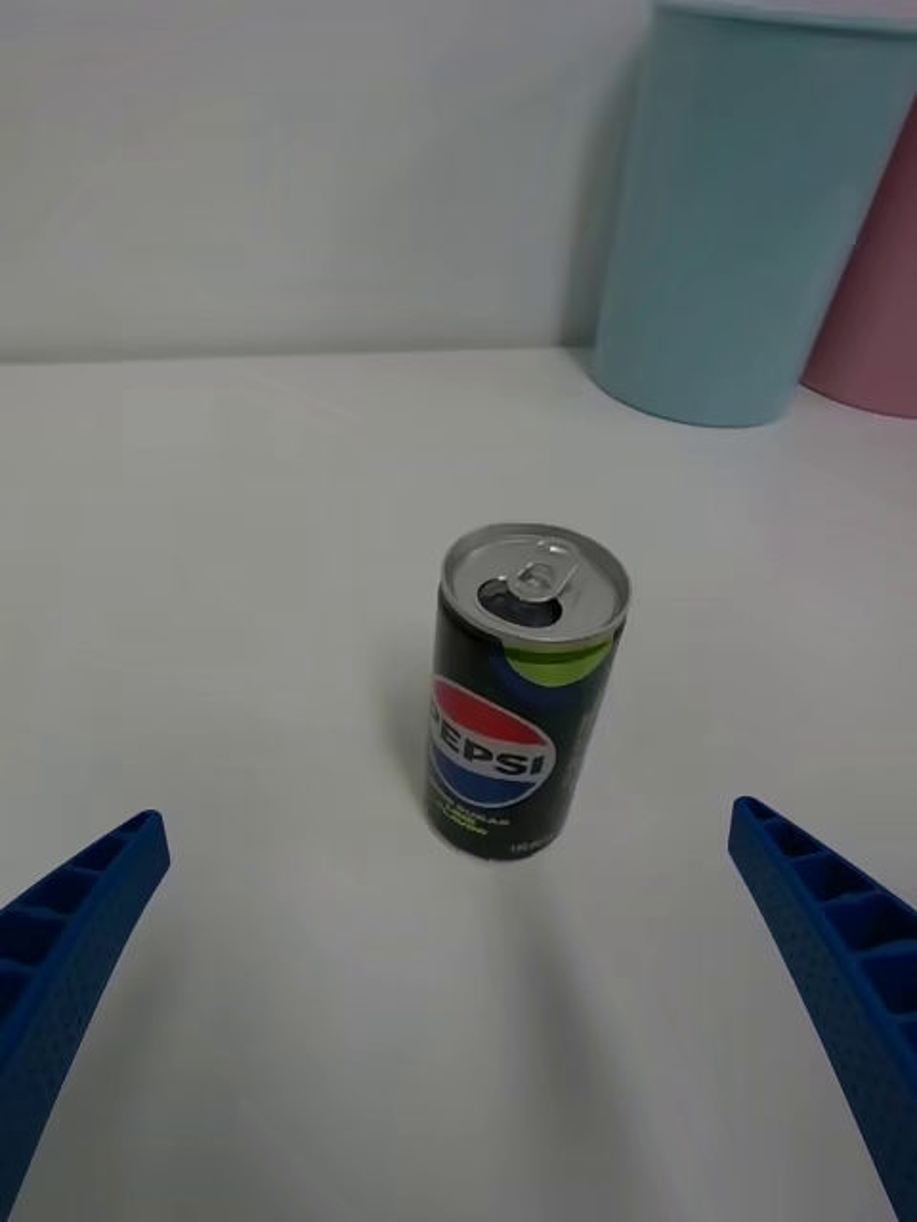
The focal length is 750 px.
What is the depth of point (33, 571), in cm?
34.6
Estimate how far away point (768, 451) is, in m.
0.49
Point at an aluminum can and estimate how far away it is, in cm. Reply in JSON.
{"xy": [522, 697], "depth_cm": 19.9}
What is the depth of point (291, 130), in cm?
47.8
